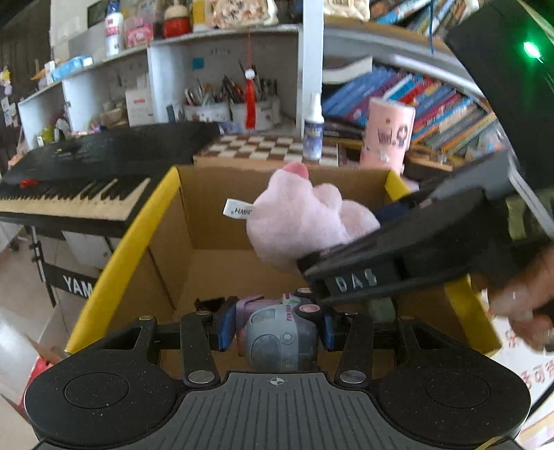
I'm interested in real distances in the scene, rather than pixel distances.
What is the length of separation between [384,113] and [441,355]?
1.378 feet

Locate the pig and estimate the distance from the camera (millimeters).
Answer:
(305, 218), 152 millimeters

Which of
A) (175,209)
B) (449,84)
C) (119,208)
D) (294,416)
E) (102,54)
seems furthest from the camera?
(102,54)

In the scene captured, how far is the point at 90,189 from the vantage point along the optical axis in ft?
1.424

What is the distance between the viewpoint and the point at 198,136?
52.0 centimetres

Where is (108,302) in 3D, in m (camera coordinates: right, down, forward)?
(-0.105, 0.039, 0.131)

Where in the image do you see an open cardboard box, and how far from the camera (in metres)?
(139, 242), 0.175 metres

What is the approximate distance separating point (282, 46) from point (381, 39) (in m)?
0.301

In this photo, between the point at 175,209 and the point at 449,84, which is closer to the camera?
the point at 175,209

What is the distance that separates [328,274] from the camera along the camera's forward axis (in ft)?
0.389

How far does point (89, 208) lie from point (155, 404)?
47.9 cm

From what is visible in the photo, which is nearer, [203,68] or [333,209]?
[333,209]

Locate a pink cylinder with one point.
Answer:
(386, 135)

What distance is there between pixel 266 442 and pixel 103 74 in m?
1.143

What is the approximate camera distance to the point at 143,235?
0.601ft

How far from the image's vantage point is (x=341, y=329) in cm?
9.5

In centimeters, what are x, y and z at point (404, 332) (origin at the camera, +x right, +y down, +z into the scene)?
(4.4, 3.3, 7.9)

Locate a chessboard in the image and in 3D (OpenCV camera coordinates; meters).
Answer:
(270, 149), at (-0.015, -0.170, 0.473)

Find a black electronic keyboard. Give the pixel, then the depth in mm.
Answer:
[87, 187], 440 mm

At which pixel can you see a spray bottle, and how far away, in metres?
(313,132), 0.404 metres

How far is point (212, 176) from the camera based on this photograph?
259 mm

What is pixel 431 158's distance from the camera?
1.524ft

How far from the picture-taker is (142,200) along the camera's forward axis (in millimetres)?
394
